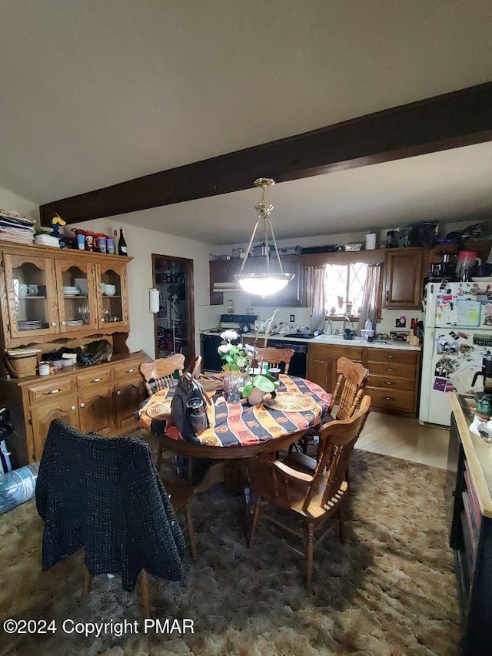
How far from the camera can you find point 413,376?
346cm

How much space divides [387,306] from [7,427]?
4.20 metres

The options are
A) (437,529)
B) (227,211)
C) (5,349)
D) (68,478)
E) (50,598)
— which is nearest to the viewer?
(68,478)

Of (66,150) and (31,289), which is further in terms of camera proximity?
(31,289)

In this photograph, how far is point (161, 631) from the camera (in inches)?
51.8

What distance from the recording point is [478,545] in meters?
1.04

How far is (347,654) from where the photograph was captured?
48.1 inches

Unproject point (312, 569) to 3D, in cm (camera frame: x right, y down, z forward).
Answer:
(35, 129, 157)

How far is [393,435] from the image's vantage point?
312 centimetres

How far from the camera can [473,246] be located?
3.26 meters

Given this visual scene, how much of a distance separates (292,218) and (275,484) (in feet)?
9.04

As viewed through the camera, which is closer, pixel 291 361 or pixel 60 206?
pixel 60 206

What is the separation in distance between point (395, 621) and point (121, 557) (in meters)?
1.27

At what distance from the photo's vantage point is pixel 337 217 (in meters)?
3.27

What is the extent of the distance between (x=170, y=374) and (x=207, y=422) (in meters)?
1.15

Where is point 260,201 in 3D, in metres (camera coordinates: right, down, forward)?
(0.13, -1.17, 2.73)

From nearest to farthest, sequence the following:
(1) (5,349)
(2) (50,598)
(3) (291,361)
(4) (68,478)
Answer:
(4) (68,478)
(2) (50,598)
(1) (5,349)
(3) (291,361)

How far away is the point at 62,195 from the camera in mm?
2637

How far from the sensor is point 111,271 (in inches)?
126

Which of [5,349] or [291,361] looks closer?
[5,349]

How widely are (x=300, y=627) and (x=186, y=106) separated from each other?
2549mm

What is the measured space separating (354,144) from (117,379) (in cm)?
283

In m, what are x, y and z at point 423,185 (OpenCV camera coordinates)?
(1.41, -1.13, 2.34)
